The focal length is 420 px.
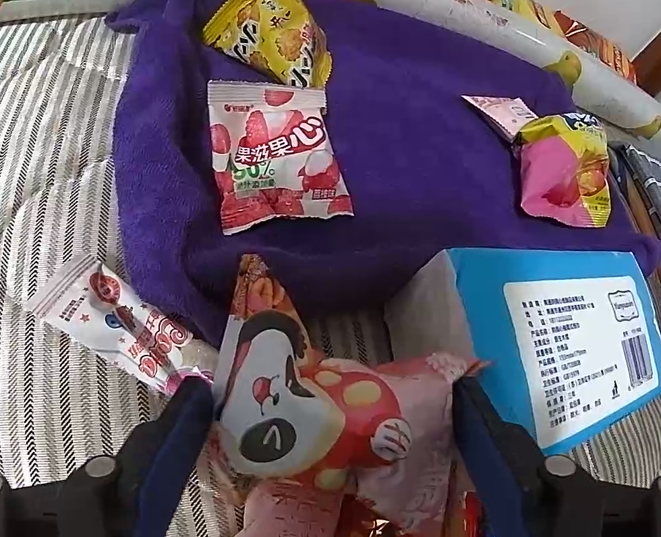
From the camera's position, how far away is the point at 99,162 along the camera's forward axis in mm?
175

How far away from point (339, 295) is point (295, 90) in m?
0.109

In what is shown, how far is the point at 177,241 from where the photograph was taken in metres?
0.126

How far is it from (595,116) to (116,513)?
0.585 metres

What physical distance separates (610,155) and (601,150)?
18.4 cm

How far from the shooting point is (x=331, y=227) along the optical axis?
0.632ft

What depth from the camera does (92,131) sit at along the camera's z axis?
7.05 inches

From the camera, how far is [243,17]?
197mm

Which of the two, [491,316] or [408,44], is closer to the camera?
[491,316]

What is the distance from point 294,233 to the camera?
182 millimetres

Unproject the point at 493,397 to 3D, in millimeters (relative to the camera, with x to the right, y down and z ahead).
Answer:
(54, 42, 124)

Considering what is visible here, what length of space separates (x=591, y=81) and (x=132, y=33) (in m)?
0.432

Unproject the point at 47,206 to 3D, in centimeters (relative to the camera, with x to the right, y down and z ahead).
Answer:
(-12.8, -2.9, 15.5)

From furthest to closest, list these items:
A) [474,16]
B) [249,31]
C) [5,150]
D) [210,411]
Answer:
[474,16], [249,31], [5,150], [210,411]

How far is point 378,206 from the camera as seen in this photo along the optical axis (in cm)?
21.3

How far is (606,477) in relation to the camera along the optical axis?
198 millimetres

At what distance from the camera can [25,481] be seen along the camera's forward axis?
10.8 centimetres

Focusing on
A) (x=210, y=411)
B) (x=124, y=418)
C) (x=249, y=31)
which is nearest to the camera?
(x=210, y=411)

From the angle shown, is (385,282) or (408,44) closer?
(385,282)

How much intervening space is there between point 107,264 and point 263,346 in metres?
0.094

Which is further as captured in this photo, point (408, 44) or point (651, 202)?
point (651, 202)

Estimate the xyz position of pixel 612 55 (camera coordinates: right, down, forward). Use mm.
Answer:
(416, -317, 448)
